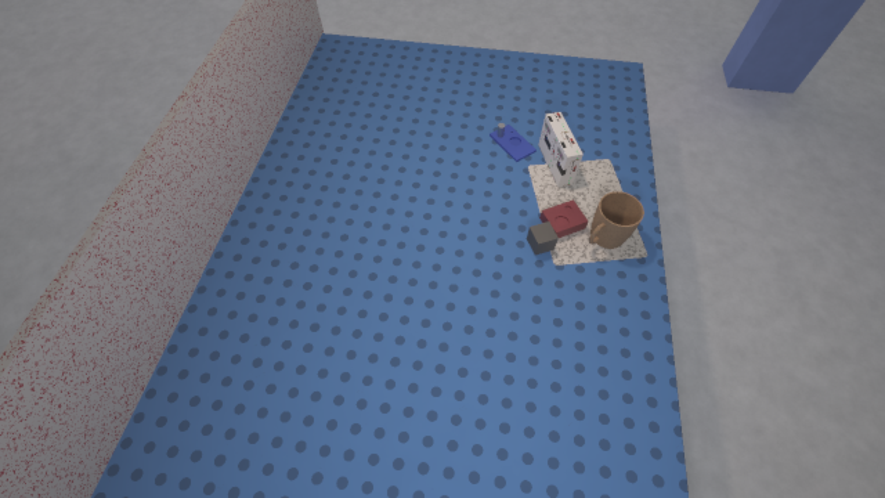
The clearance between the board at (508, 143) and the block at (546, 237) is 8.8 inches.
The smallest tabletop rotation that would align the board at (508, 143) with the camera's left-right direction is 56°.
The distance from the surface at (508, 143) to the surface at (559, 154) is 6.6 inches.
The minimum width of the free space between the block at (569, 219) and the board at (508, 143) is 7.0 inches.
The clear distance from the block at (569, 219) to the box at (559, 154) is 2.6 inches.
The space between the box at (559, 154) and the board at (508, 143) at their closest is 0.5 inches.
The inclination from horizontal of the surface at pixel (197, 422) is 0°.
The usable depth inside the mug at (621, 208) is 3.8 inches.
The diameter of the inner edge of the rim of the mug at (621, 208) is 3.4 inches.
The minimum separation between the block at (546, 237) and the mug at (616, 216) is 2.6 inches.
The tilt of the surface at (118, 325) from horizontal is 90°.
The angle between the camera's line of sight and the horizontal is 58°.
